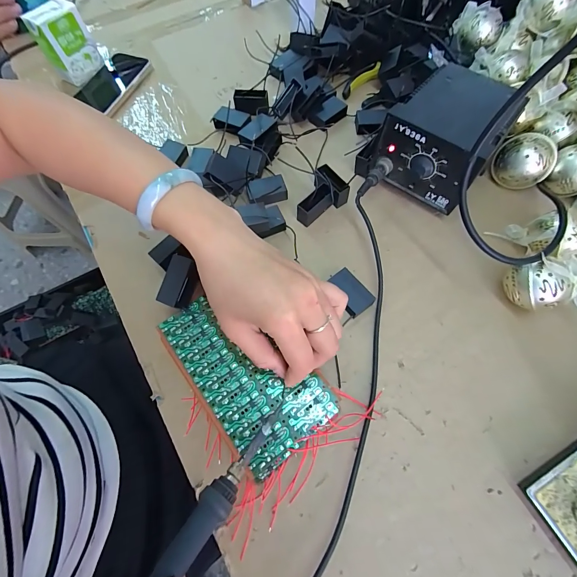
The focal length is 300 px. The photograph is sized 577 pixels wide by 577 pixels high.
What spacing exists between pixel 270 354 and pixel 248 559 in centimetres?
16.8

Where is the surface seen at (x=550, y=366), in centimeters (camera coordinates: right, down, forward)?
(26.2, 7.8, 30.6)

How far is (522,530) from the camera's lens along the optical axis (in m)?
0.252

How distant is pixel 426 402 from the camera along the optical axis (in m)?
0.295

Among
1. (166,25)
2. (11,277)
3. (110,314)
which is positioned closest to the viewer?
(166,25)

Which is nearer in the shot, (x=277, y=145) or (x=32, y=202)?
(x=277, y=145)

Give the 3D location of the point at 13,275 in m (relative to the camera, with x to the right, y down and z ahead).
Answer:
(-1.093, -0.052, 1.212)

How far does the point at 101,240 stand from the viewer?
1.231 feet

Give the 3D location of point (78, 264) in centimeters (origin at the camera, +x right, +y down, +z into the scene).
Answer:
(-84.4, -9.6, 122.6)

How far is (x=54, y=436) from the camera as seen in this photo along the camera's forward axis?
29.8 centimetres

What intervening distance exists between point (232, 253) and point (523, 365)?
31.0 centimetres

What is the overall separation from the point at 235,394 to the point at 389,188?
12.19 inches

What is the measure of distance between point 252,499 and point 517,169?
1.483ft

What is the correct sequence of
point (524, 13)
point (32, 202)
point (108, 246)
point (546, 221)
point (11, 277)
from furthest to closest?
point (11, 277) → point (32, 202) → point (524, 13) → point (108, 246) → point (546, 221)

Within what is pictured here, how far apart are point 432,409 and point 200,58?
2.032 ft

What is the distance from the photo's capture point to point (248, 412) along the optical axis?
26.0 centimetres

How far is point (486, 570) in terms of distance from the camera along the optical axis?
241mm

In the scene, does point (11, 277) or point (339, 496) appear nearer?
point (339, 496)

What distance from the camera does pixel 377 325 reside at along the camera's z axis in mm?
324

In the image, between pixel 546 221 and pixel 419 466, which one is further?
pixel 546 221

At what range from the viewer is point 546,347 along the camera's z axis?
1.028 ft

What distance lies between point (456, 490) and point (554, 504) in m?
0.071

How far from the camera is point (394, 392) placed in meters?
0.298
